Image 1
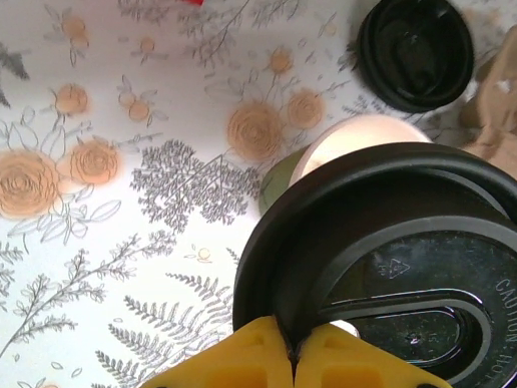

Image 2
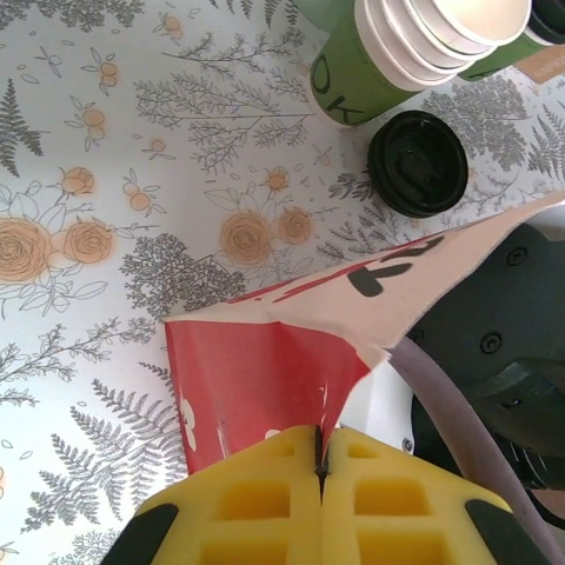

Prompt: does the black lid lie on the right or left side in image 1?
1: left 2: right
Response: 2: right

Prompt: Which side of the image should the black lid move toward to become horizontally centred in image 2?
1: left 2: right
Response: 1: left

